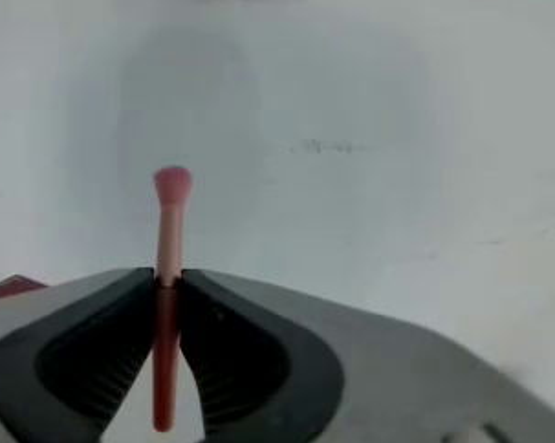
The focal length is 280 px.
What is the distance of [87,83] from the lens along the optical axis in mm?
305

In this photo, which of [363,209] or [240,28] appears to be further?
[363,209]

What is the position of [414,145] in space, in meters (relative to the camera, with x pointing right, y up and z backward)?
(0.176, 0.084, -0.351)

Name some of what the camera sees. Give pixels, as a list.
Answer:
- slim brush (171, 202)

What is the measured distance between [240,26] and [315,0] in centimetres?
10.3

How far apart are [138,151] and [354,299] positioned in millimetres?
362

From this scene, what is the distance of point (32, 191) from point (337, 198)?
0.491 metres

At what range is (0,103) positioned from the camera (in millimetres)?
303

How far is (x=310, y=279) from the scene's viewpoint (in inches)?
15.73

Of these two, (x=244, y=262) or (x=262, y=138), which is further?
(x=244, y=262)

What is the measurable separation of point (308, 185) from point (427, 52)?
229 mm

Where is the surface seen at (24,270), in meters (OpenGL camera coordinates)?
(-0.466, -0.133, -0.407)

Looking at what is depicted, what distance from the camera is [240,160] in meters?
0.349

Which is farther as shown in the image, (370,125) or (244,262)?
(244,262)

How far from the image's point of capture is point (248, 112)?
331 millimetres

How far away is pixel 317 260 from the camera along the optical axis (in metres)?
0.392

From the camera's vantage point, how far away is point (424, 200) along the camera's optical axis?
372 millimetres

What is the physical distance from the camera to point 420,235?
38.6 cm
